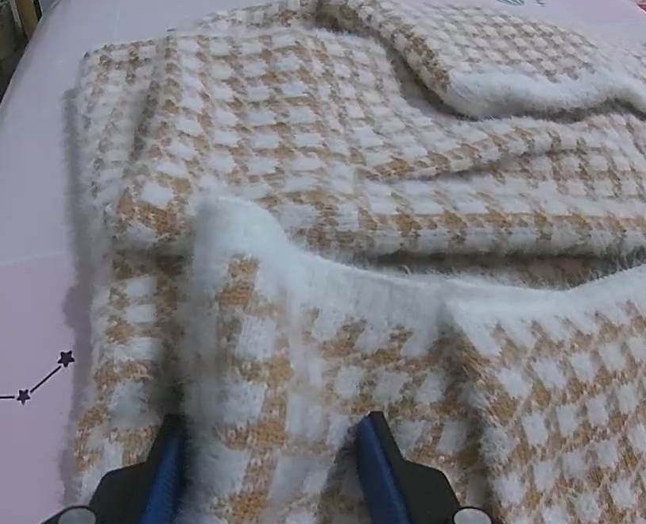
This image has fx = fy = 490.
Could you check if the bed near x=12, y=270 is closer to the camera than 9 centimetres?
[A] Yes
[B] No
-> [B]
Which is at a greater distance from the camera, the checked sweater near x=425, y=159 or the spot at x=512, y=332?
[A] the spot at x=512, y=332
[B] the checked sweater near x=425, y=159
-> [B]
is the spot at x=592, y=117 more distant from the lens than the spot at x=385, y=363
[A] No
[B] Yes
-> [B]
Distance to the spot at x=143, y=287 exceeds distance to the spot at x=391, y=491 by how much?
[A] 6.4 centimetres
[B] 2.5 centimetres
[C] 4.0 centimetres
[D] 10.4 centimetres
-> [C]
